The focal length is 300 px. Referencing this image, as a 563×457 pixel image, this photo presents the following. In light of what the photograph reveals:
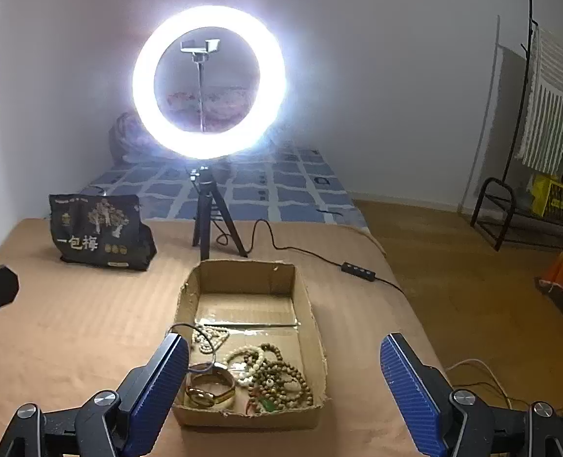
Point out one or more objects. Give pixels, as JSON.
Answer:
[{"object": "gold bangle", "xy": [212, 388]}, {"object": "clothes rack", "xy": [554, 138]}, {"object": "pearl strand", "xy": [207, 340]}]

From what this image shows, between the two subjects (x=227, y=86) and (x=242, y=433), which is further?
(x=227, y=86)

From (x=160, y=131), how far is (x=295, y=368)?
43.1 cm

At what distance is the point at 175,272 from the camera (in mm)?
541

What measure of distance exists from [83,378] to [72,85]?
994 mm

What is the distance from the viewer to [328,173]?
126.6 cm

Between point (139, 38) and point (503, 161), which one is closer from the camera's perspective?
point (139, 38)

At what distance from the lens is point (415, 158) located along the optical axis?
178.4 cm

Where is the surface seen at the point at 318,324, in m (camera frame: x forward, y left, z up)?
(0.450, -0.058, -0.149)

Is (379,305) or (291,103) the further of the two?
(291,103)

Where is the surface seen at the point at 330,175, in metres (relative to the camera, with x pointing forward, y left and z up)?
(1.238, -0.205, 0.223)

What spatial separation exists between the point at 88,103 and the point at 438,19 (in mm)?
1911

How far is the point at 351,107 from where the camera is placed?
1.63m

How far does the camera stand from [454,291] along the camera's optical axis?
1.11 meters

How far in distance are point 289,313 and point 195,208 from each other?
0.50m

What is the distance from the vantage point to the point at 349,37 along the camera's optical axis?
1.42 m

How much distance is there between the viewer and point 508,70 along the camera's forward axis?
4.751 ft

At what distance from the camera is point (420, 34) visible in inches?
54.67
